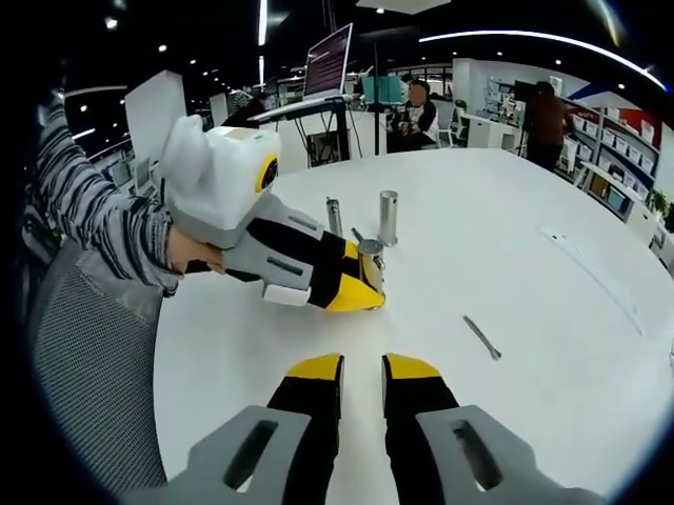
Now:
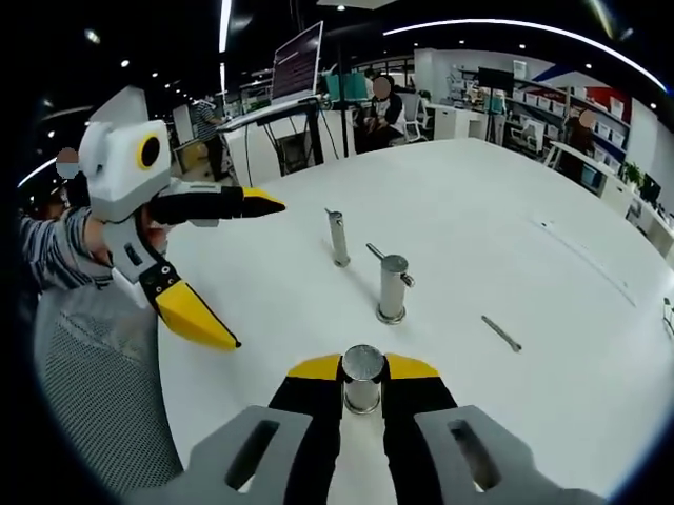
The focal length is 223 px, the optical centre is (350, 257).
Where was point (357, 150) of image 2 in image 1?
[387, 153]
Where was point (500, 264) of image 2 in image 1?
[497, 270]
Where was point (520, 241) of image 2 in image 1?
[525, 251]
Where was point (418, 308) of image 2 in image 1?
[400, 300]
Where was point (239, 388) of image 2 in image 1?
[222, 345]
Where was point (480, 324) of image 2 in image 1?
[461, 324]
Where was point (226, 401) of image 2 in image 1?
[208, 355]
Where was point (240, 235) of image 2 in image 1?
hidden
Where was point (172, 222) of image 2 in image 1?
moved
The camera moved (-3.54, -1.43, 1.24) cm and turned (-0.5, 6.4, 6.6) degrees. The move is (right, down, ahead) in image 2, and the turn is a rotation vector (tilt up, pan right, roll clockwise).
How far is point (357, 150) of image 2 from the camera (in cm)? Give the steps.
Same point in image 1: (387, 153)
Lens distortion: too large to triangulate
Depth by eye ≈ 216.4 cm
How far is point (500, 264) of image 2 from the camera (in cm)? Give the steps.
Same point in image 1: (497, 270)
Lens distortion: too large to triangulate
Depth by eye ≈ 22.9 cm
